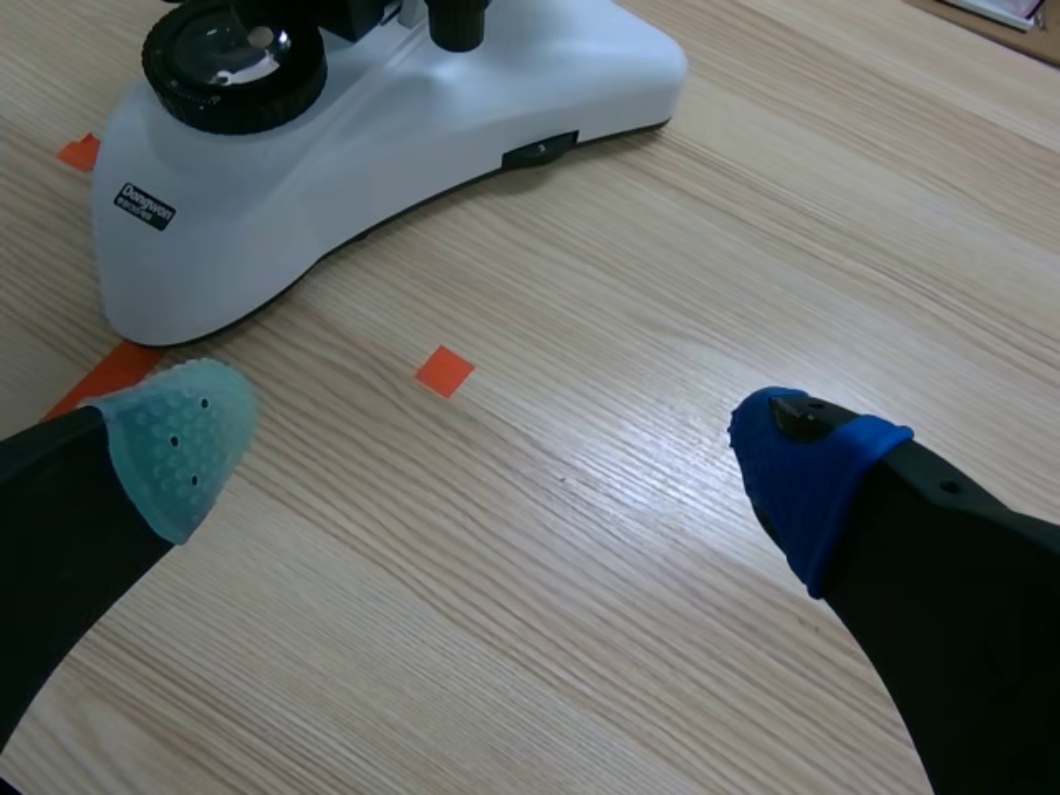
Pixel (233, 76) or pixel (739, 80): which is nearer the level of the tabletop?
pixel (739, 80)

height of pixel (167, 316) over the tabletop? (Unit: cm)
3

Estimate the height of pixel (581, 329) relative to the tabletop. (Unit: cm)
0

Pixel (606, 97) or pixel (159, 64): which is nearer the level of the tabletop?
pixel (606, 97)

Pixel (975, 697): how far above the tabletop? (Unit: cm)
19

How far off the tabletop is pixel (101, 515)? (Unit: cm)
17

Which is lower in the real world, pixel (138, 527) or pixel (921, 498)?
pixel (138, 527)

